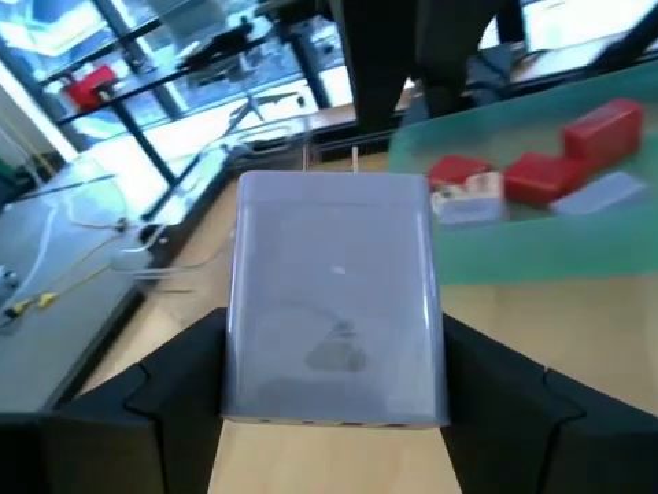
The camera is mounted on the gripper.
To bring the tool in line with the green tray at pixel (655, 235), nudge it right.
The axial distance from the jaws to the green tray is 184 millimeters.
